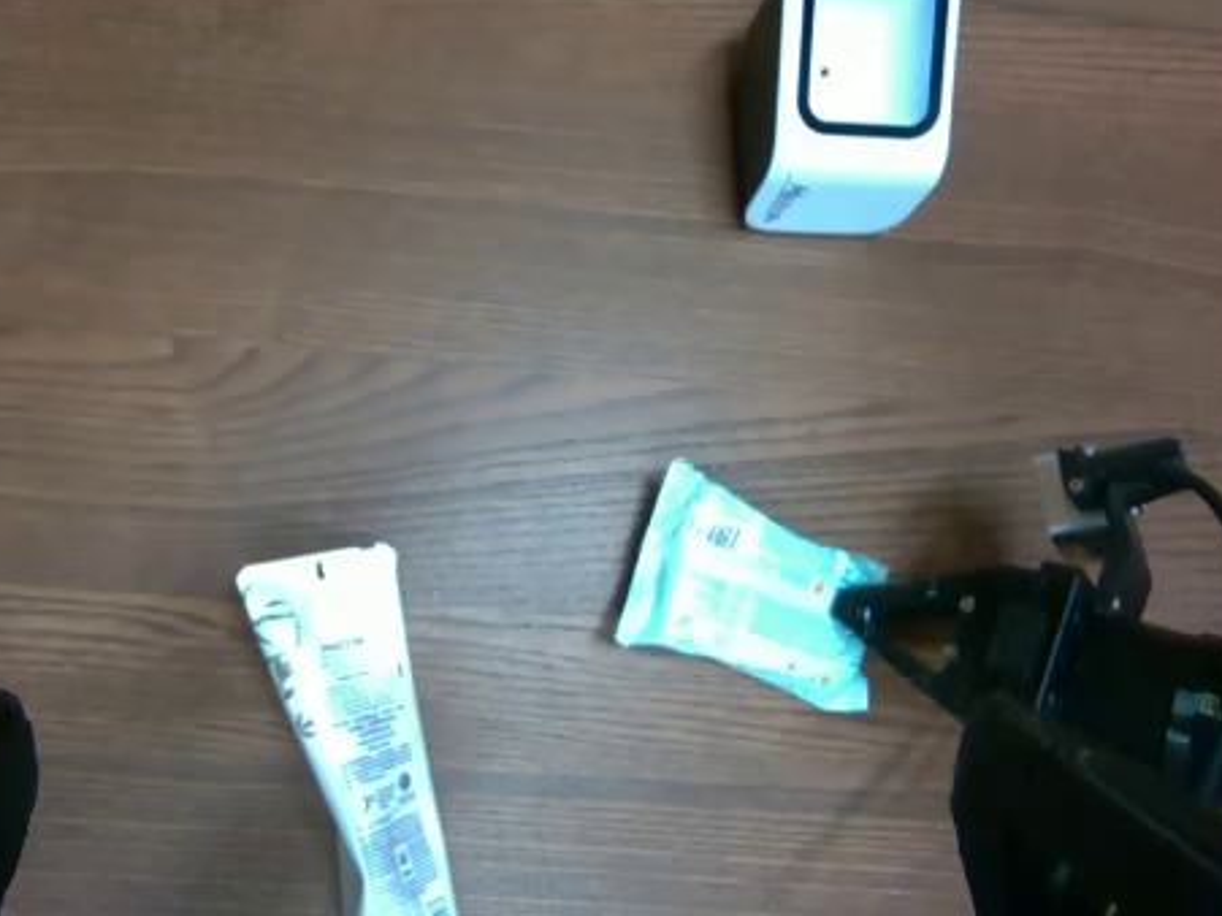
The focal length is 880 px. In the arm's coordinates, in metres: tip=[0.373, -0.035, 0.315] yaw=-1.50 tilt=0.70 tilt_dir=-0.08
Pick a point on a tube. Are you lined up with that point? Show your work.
Tube: at (323, 594)
Spot straight below the gripper: (392, 667)
Offset right in the picture ~ -0.031 m
Offset up in the picture ~ 0.031 m
Picture right, in the arm's axes = (cos(yaw), sin(yaw)) = (cos(-1.50), sin(-1.50)) = (0.071, -0.997)
Picture up, in the arm's axes = (-sin(yaw), cos(yaw)) = (0.997, 0.071)
Move = offset right * picture right + offset up * picture up = -0.031 * (0.071, -0.997) + 0.031 * (0.997, 0.071) = (0.029, 0.033) m
Target = tip + move = (0.373, -0.035) + (0.029, 0.033) = (0.402, -0.002) m
Length of the move = sqrt(0.029**2 + 0.033**2) = 0.044 m
Lined up (within 0.02 m)? 0.044 >= 0.02, so no
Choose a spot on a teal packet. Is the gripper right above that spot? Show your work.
Teal packet: at (738, 581)
Spot straight below the gripper: (392, 667)
Offset right in the picture ~ 0.162 m
Offset up in the picture ~ 0.040 m
Picture right, in the arm's axes = (cos(yaw), sin(yaw)) = (cos(-1.50), sin(-1.50)) = (0.071, -0.997)
Picture up, in the arm's axes = (-sin(yaw), cos(yaw)) = (0.997, 0.071)
Move = offset right * picture right + offset up * picture up = 0.162 * (0.071, -0.997) + 0.040 * (0.997, 0.071) = (0.051, -0.159) m
Target = tip + move = (0.373, -0.035) + (0.051, -0.159) = (0.424, -0.194) m
Length of the move = sqrt(0.051**2 + (-0.159)**2) = 0.167 m
Lined up (within 0.02 m)? 0.167 >= 0.02, so no
